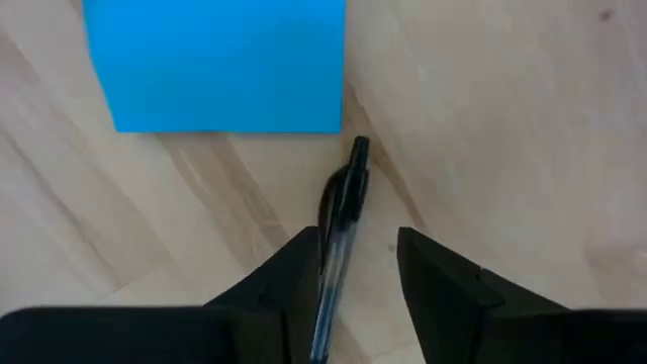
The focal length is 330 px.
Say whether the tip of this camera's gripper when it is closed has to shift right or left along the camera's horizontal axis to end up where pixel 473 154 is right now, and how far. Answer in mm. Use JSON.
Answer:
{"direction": "right", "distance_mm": 42}

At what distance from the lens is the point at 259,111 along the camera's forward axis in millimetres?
109

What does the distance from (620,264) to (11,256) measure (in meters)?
0.247

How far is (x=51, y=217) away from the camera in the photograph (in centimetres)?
13.1

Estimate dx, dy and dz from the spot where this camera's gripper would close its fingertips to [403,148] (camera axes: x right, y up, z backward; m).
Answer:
(0.018, 0.031, -0.007)

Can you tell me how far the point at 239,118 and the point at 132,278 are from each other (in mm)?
85

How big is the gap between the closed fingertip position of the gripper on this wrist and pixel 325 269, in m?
0.025

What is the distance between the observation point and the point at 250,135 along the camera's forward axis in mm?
118

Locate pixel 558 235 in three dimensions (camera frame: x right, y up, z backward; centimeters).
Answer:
(8.8, -2.0, -12.2)

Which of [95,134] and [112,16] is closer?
[112,16]

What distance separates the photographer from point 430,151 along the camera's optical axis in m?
0.116

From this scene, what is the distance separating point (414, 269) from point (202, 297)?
9.5cm

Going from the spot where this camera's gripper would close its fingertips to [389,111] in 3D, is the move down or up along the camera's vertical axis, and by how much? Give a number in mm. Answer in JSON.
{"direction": "up", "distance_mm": 43}

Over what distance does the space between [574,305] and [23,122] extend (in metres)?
0.226

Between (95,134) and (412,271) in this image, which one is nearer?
(412,271)

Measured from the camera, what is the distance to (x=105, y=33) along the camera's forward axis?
0.099 metres

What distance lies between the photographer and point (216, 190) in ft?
0.407

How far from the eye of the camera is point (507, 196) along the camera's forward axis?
0.119 metres

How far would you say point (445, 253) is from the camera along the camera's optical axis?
8.2 centimetres

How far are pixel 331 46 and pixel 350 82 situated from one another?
1.5cm

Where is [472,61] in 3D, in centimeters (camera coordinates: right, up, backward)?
(4.9, 4.1, -10.8)

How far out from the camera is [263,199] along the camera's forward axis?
12.4 cm

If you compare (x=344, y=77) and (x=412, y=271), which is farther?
(x=344, y=77)

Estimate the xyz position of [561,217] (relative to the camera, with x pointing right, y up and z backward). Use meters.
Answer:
(0.088, -0.013, -0.120)

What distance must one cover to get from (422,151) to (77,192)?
13.4cm
